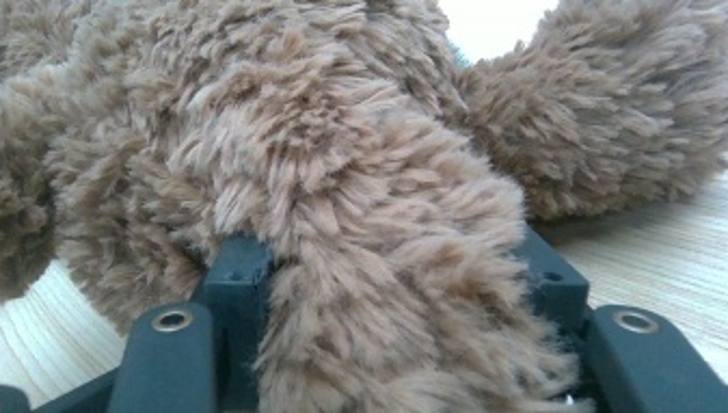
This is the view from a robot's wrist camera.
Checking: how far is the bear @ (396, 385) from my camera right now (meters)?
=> It's 0.067m away.
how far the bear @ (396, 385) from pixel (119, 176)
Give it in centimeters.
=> They're about 6.7cm apart.
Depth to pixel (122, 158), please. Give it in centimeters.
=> Pixel (122, 158) sits about 9.0cm away.
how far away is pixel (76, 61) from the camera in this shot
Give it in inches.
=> I'd estimate 3.8in.
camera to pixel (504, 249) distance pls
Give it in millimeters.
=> Somewhere near 77mm.
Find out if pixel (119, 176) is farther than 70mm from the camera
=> Yes
